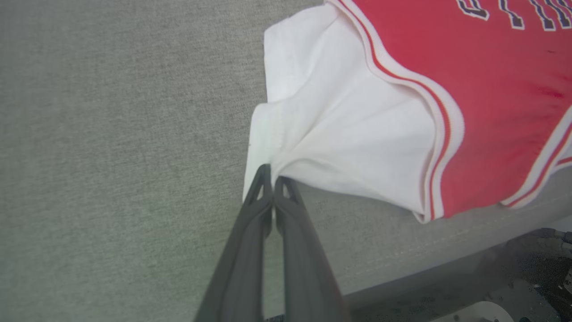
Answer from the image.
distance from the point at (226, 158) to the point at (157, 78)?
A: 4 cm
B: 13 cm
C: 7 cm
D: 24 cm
C
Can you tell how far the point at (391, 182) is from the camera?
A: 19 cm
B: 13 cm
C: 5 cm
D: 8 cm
B
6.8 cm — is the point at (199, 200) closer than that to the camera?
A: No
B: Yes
A
